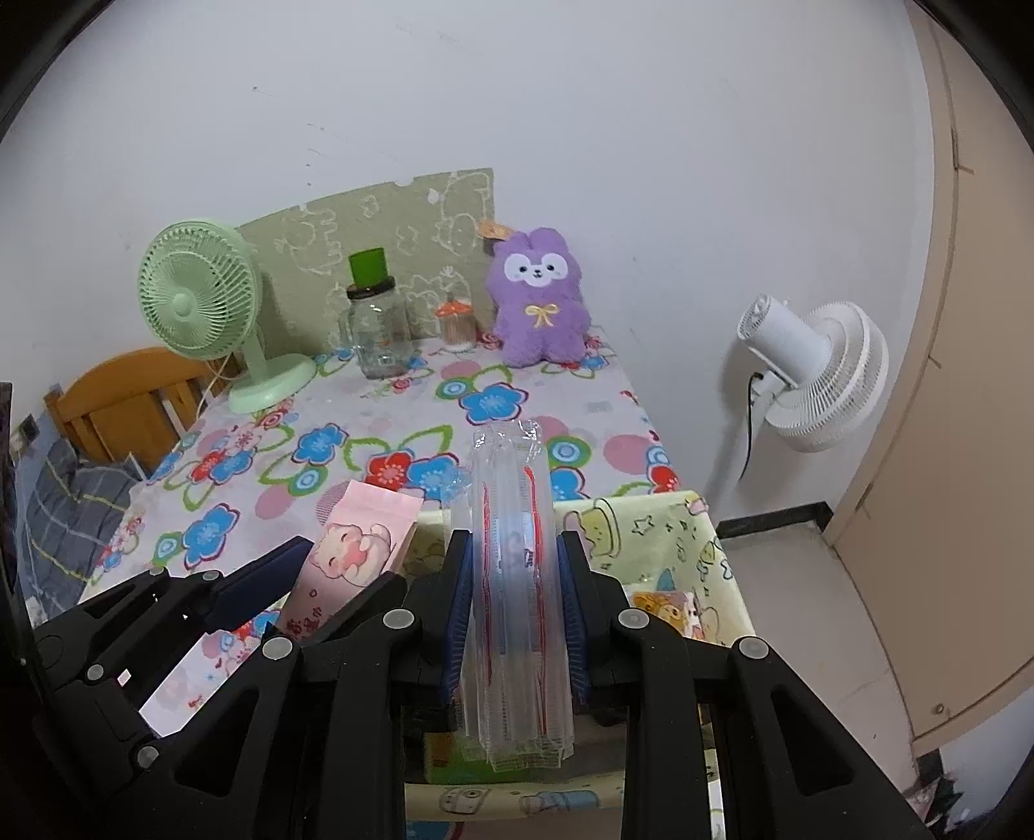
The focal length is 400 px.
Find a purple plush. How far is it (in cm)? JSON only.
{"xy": [541, 291], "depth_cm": 52.1}
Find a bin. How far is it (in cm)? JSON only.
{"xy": [679, 537], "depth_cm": 21.8}
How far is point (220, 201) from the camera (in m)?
0.469
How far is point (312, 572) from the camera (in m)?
0.135
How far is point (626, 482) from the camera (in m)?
0.363
